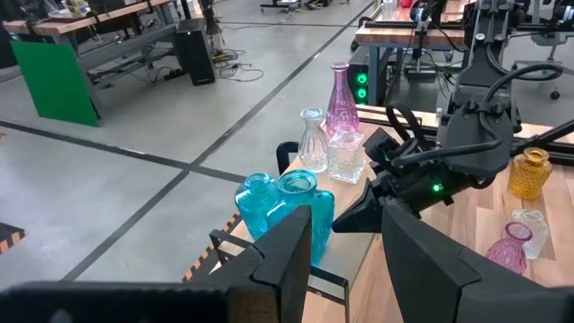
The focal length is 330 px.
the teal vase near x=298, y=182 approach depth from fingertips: 0.25 m.
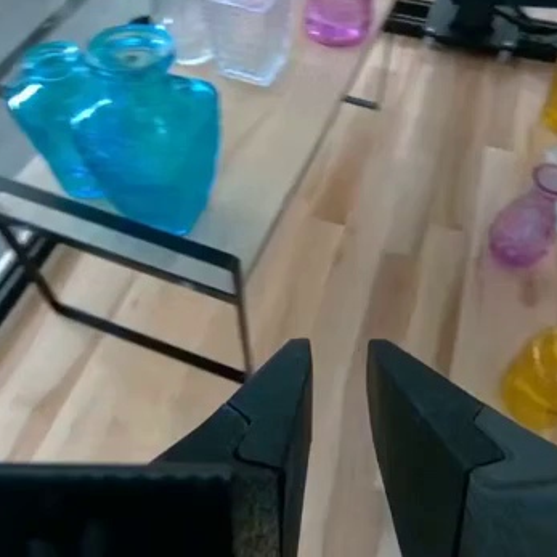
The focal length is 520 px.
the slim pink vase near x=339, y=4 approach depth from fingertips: 0.42 m.
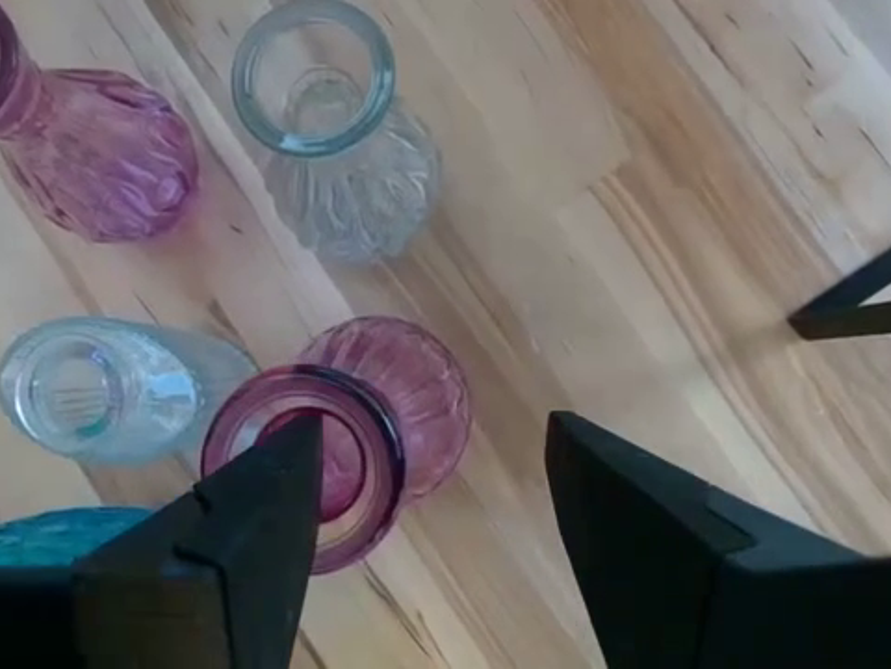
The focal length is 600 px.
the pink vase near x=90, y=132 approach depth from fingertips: 0.10 m.
